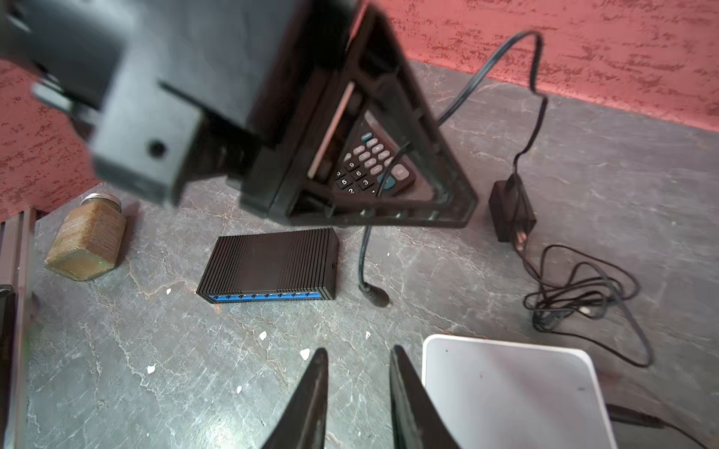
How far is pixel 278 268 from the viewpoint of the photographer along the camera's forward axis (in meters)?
0.258

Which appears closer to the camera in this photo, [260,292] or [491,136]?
[260,292]

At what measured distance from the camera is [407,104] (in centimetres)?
8.2

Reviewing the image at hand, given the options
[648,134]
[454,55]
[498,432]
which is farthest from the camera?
[454,55]

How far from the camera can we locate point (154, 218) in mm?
383

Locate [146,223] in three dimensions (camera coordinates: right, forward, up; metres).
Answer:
(-0.314, 0.379, -0.009)

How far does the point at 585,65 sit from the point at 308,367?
50.0 cm

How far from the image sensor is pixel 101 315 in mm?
298

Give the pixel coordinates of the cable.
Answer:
[361,253]

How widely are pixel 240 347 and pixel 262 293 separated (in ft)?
0.168

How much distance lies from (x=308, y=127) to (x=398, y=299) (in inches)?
8.10

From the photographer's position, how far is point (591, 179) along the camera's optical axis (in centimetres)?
28.0

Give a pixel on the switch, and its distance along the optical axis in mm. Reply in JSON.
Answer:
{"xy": [268, 264], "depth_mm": 264}

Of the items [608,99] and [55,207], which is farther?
[55,207]

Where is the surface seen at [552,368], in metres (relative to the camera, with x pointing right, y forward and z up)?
(0.128, 0.163, -0.092)

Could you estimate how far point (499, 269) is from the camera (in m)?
0.242

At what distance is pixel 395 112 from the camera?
8.9 cm

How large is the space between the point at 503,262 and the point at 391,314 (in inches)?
4.68

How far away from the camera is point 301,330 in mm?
244
